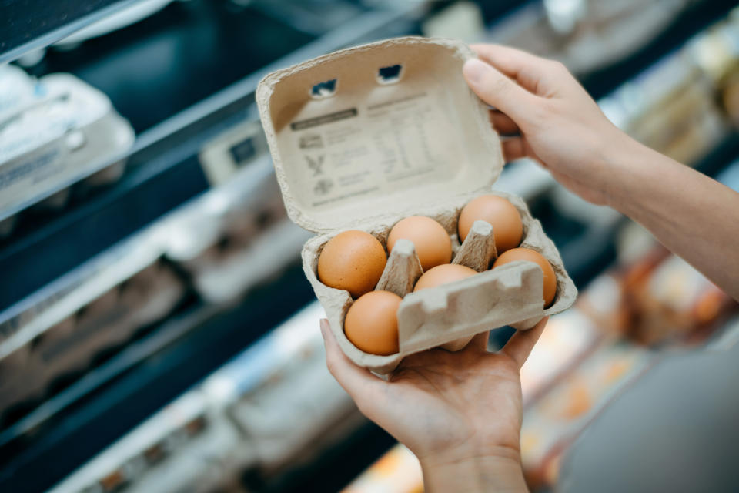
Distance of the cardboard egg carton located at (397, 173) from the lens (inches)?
16.0 in
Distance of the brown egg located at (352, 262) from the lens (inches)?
13.4 in
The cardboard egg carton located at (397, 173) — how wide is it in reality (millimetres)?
153 mm
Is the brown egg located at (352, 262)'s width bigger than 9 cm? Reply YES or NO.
NO
